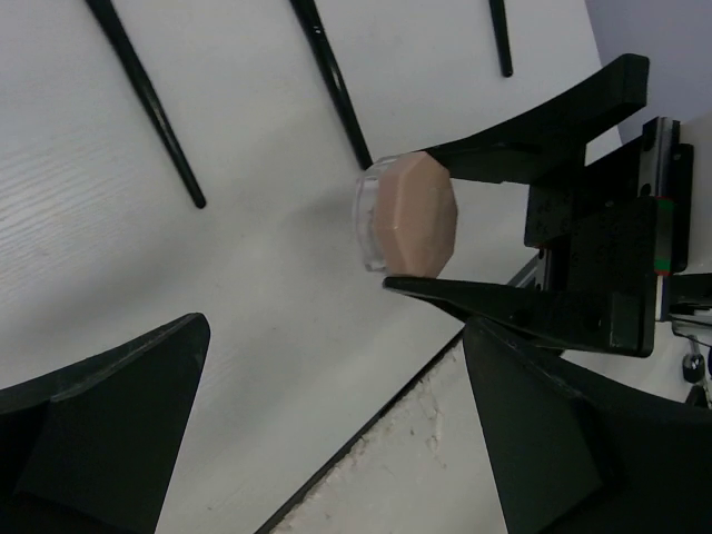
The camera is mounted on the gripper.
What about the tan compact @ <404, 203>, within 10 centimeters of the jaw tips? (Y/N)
Y
